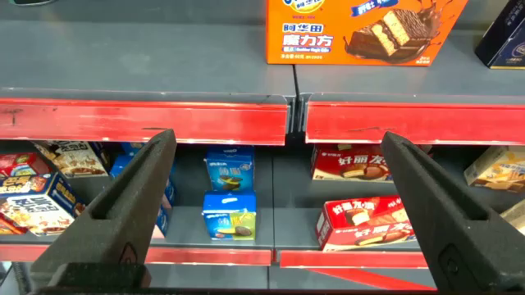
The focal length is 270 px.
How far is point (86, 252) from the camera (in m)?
0.065
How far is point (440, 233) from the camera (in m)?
0.084
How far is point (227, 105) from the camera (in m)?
0.250
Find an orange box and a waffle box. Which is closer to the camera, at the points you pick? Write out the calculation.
Orange box: at (323, 32), depth: about 25.7 cm
Waffle box: at (359, 222), depth: about 49.2 cm
Compare the depths: 25.7 < 49.2
Closer to the camera: orange box
